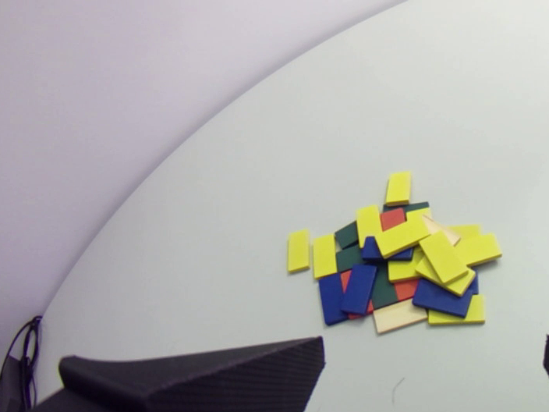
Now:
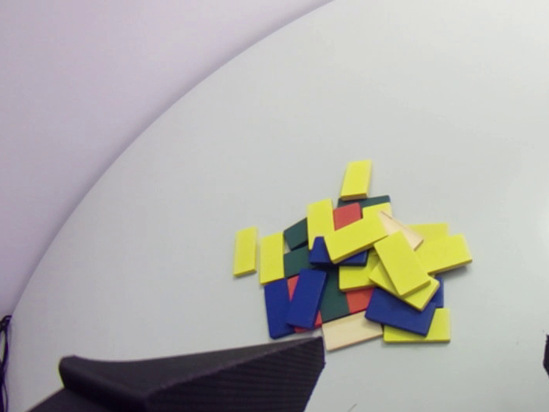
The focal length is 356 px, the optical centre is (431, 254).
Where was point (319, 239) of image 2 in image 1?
[370, 239]
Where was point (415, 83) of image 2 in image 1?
[444, 102]
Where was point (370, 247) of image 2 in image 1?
[416, 244]
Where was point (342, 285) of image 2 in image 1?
[391, 277]
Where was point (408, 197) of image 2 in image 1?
[444, 202]
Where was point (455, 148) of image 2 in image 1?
[483, 160]
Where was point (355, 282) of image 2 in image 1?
[403, 274]
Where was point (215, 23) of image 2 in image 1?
[249, 41]
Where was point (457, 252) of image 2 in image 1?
[489, 248]
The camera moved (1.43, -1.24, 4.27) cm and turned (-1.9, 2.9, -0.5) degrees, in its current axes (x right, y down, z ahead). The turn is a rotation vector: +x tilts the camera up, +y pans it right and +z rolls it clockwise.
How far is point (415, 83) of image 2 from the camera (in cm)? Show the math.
In image 1: (444, 102)
Lens distortion: too large to triangulate
Depth by eye ≈ 34.5 cm
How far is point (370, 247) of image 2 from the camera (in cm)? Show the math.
In image 1: (416, 244)
Lens distortion: small
Without the rotation = (416, 244) rotated by (1.9, -2.9, 0.5) degrees = (398, 232)
Disparity in x = 398 - 370 = 28 px
Pixels from centre = 398 - 431 = -33 px
Depth = (focal length * move right - pixels from centre * move ahead) / disparity = (356 * 1.43 - (-33) * 4.27) / 28 = (509.08 - (-140.91)) / 28 = 649.99 / 28 = 23.2 cm
